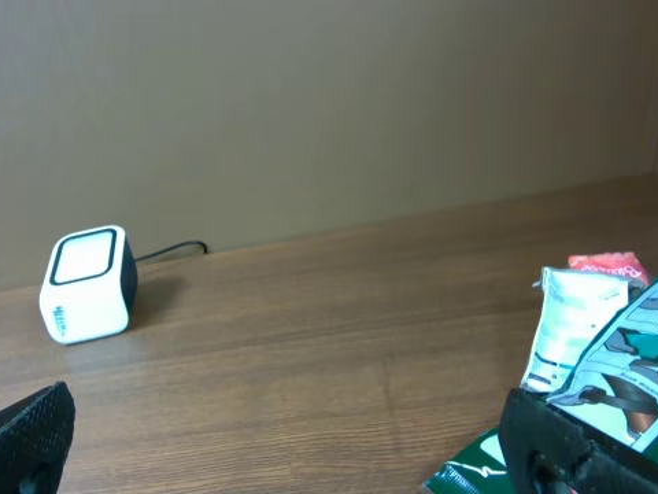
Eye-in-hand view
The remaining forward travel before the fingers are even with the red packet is 27.6 centimeters.
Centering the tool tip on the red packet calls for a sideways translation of 28.6 centimeters to the right.
